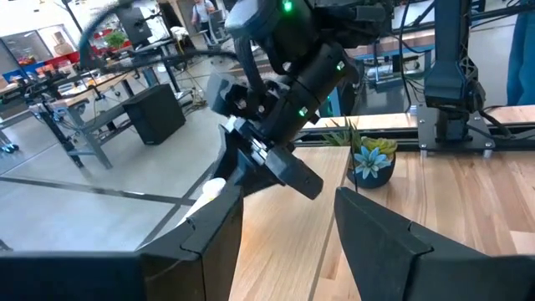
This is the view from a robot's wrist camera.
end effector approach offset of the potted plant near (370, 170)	33 centimeters
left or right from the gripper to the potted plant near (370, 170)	Right
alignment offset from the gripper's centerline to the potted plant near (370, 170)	Right: 16 centimeters, down: 13 centimeters
